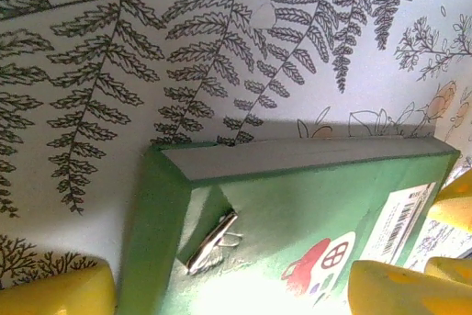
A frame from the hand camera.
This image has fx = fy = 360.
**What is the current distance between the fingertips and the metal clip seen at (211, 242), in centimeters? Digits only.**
2

